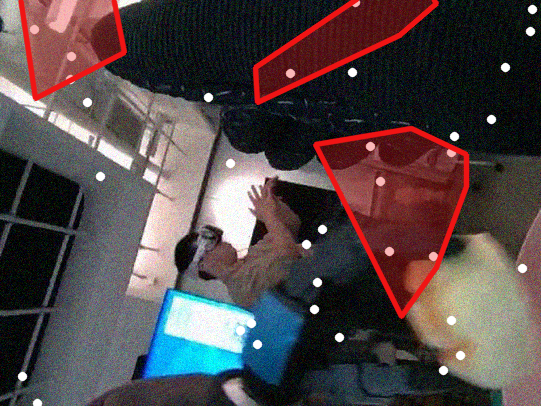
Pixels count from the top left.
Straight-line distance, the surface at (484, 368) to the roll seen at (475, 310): 2 cm.
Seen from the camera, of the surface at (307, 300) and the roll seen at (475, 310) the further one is the surface at (307, 300).
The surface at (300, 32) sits 8 cm from the camera.
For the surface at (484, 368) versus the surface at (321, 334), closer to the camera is the surface at (484, 368).
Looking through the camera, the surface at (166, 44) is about 9 cm away.
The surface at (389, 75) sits 8 cm from the camera.
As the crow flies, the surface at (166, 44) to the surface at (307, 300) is 14 cm.
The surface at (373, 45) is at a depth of 8 cm.
